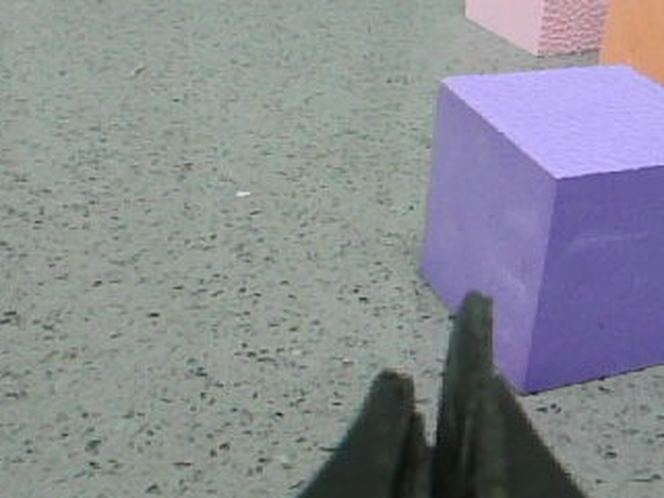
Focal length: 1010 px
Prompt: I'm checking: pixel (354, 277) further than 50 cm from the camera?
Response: no

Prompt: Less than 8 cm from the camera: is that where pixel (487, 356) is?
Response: no

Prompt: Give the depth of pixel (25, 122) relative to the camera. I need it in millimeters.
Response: 362 mm

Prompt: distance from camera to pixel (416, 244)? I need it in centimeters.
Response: 30.2 cm

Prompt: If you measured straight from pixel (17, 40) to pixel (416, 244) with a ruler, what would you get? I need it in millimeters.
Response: 218 mm

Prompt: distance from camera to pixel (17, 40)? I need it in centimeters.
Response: 43.3 cm

